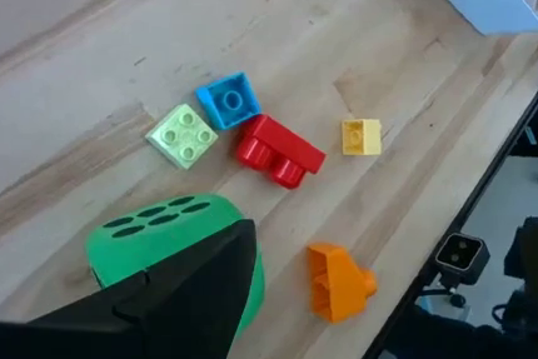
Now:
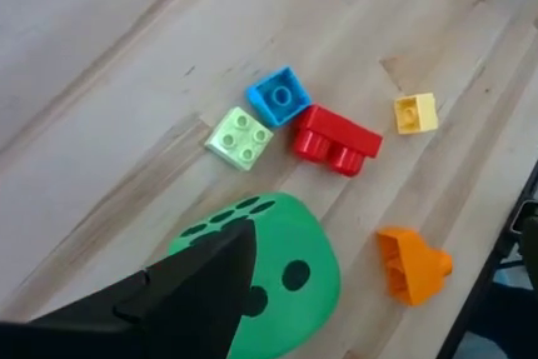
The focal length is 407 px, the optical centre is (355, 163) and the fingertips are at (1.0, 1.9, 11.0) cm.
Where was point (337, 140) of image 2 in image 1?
[281, 152]
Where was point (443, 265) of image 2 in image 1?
[368, 286]
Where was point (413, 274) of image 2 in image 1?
[337, 292]
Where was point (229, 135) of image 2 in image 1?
[172, 131]
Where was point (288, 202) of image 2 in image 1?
[223, 205]
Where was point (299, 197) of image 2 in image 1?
[235, 202]
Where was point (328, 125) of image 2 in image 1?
[274, 136]
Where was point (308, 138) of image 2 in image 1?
[252, 145]
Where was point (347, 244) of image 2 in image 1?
[276, 255]
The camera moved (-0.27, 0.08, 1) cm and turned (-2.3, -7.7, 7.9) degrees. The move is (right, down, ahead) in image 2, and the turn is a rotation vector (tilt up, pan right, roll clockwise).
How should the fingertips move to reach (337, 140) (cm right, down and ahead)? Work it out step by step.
Match in image 1: (281, 152)
Lens distortion: small
Without the rotation = (281, 152) rotated by (2.3, 7.7, -7.9) degrees = (334, 142)
Disparity in x = 334 - 337 = -3 px, too small to triangulate
Estimated depth ≈ 29.9 cm
Right of the camera = (x - centre x) × depth / focal length = (337 - 355) × 29.9 / 407 = -1.3 cm
Down from the camera = (y - centre y) × depth / focal length = (140 - 163) × 29.9 / 407 = -1.7 cm
Offset = (right, down, depth) - fingertips = (-1.3, -1.7, 29.9) - (1.0, 1.9, 11.0) = (-2.3, -3.6, 18.9) cm
If I closed now, would that point be between the fingertips? no
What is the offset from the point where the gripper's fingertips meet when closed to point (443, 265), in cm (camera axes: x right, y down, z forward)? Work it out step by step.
Match in image 1: (368, 286)
Lens distortion: small
Without the rotation = (368, 286) rotated by (2.3, 7.7, -7.9) degrees = (439, 263)
Disparity in x = 439 - 443 = -4 px, too small to triangulate
Estimated depth ≈ 35.7 cm
Right of the camera = (x - centre x) × depth / focal length = (443 - 355) × 35.7 / 407 = 7.7 cm
Down from the camera = (y - centre y) × depth / focal length = (265 - 163) × 35.7 / 407 = 8.9 cm
Offset = (right, down, depth) - fingertips = (7.7, 8.9, 35.7) - (1.0, 1.9, 11.0) = (6.7, 7.0, 24.7) cm
If I closed now, would that point be between the fingertips? no
